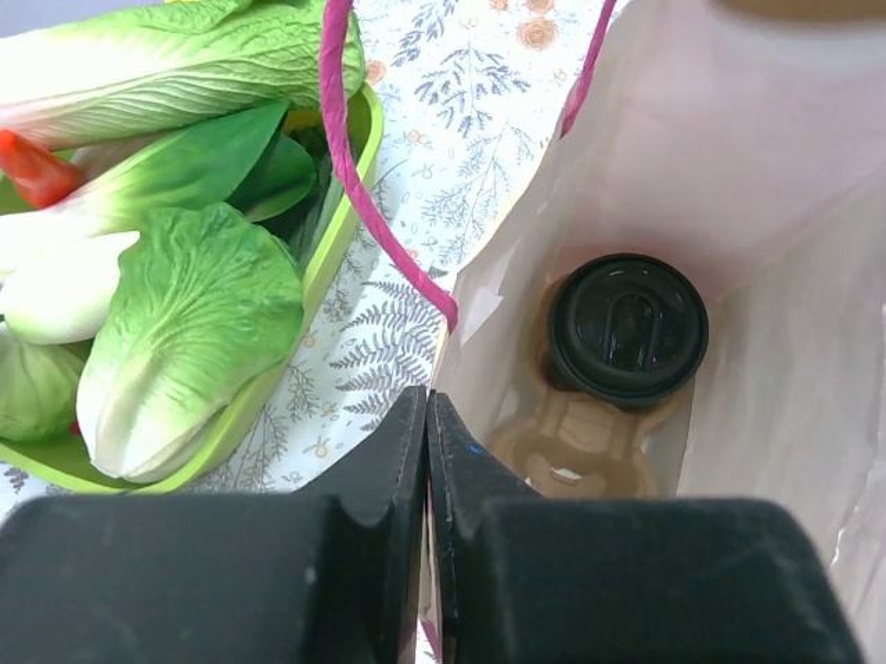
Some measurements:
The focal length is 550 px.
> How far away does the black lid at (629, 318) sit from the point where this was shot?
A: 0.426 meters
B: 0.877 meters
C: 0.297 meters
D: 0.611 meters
C
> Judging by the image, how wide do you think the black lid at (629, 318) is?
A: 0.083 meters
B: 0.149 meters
A
